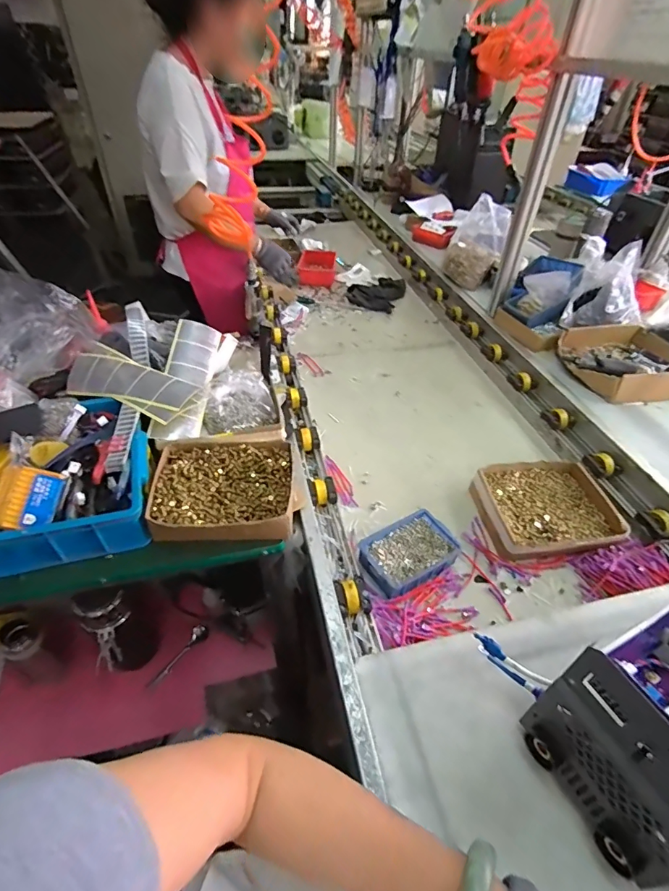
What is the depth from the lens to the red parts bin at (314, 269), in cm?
161.4
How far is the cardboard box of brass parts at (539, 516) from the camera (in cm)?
80.5
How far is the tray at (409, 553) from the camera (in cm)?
72.2
